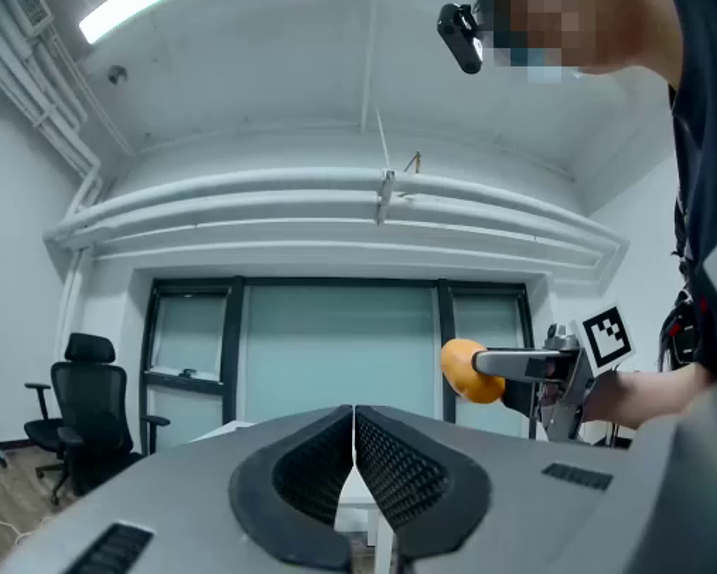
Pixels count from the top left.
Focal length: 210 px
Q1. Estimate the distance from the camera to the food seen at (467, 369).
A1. 0.2 m

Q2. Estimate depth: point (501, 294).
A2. 1.9 m

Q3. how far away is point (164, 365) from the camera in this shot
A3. 1.4 m

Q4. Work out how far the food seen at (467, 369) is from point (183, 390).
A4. 2.1 m

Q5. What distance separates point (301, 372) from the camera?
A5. 1.6 m

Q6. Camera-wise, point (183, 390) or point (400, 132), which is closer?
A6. Point (183, 390)

